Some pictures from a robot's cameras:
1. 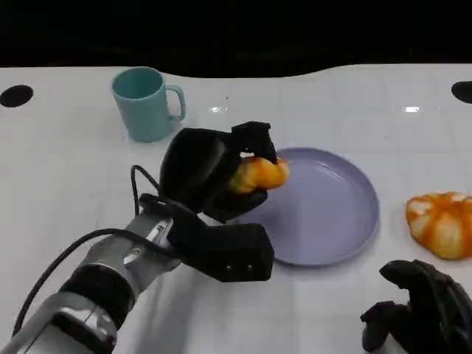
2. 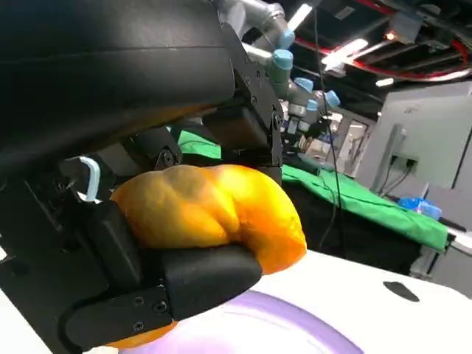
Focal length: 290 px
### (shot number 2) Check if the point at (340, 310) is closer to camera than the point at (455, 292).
Yes.

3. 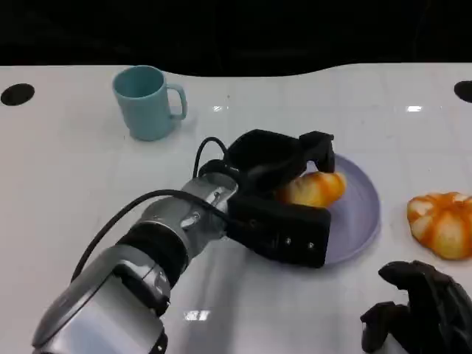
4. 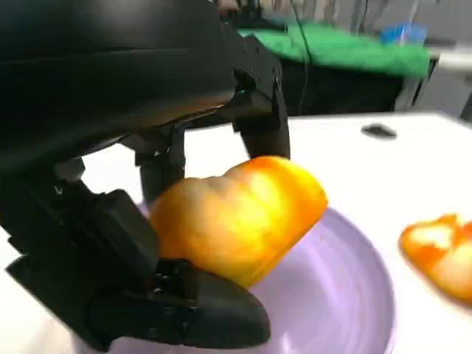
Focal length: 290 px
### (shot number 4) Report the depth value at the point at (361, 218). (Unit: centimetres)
27.8 cm.

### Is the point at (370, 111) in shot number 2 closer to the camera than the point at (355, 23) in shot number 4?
No.

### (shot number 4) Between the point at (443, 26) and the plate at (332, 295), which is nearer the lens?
The plate at (332, 295).

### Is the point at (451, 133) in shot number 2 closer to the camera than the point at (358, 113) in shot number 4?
No.

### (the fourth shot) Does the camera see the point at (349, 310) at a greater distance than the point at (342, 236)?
No.

